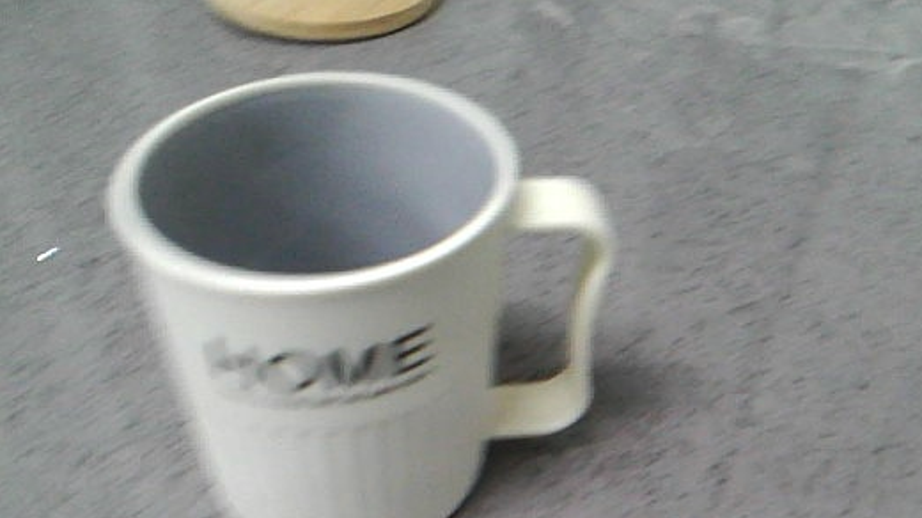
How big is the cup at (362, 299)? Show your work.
True size: about 10.3 cm
Endpoints: (173, 372), (601, 207)
Size in the image = sqrt((601 - 173)^2 + (372 - 207)^2) = 459 px
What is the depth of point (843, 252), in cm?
33.1
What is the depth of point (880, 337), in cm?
29.7
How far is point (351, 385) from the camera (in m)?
0.18
